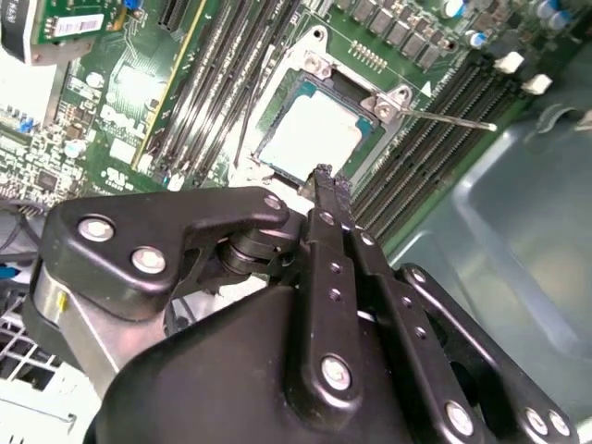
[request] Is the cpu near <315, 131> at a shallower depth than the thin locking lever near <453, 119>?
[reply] no
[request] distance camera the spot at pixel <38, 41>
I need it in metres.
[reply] approximately 0.130 m
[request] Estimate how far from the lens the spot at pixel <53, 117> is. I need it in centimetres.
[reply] approximately 20.9 cm
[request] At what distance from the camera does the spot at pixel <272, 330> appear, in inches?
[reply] approximately 2.9 in
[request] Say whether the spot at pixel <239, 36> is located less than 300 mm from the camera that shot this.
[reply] yes
